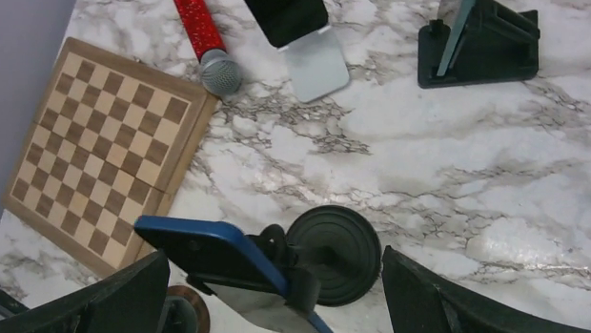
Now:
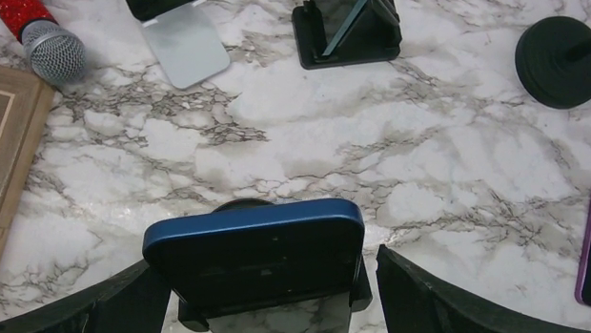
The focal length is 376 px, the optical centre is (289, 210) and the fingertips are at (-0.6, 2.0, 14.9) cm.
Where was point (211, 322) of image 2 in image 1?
[214, 290]
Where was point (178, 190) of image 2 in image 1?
[286, 187]
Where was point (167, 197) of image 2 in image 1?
[277, 191]
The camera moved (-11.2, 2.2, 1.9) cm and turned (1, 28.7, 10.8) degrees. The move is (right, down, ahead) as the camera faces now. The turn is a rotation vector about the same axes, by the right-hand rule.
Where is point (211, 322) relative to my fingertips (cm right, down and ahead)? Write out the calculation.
Same point in image 1: (214, 290)
Lens distortion: small
Corrected for the turn = (214, 290) rotated by (-1, -28.7, -10.8) degrees = (-1, 356)
Parallax in x = -1 − 211 = -212 px
Pixels from centre = -1 − 289 = -290 px
Depth = (focal length × move right − pixels from centre × move ahead) ÷ parallax = (376 × (-11.2) − (-290) × 1.9) ÷ (-212) = (-4211.2 − (-551)) ÷ (-212) = -3660.2 ÷ (-212) = 17.3 cm
Right of the camera = (x − centre x) × depth ÷ focal length = (211 − 289) × 17.3 ÷ 376 = -3.6 cm
Down from the camera = (y − centre y) × depth ÷ focal length = (322 − 210) × 17.3 ÷ 376 = 5.2 cm
From the fingertips = (right, down, depth) − fingertips = (-3.6, 5.2, 17.3) − (-0.6, 2.0, 14.9) = (-3.0, 3.2, 2.4) cm
Between the fingers? no
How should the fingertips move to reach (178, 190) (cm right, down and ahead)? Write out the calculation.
Same point in image 1: (286, 187)
Lens distortion: small
Corrected for the turn = (286, 187) rotated by (-1, -28.7, -10.8) degrees = (76, 212)
Parallax in x = 76 − 178 = -102 px
Pixels from centre = 76 − 289 = -213 px
Depth = (focal length × move right − pixels from centre × move ahead) ÷ parallax = (376 × (-11.2) − (-213) × 1.9) ÷ (-102) = (-4211.2 − (-404.7)) ÷ (-102) = -3806.5 ÷ (-102) = 37.3 cm
Right of the camera = (x − centre x) × depth ÷ focal length = (178 − 289) × 37.3 ÷ 376 = -11.0 cm
Down from the camera = (y − centre y) × depth ÷ focal length = (190 − 210) × 37.3 ÷ 376 = -2.0 cm
From the fingertips = (right, down, depth) − fingertips = (-11.0, -2.0, 37.3) − (-0.6, 2.0, 14.9) = (-10.4, -4.0, 22.4) cm
Between the fingers? no
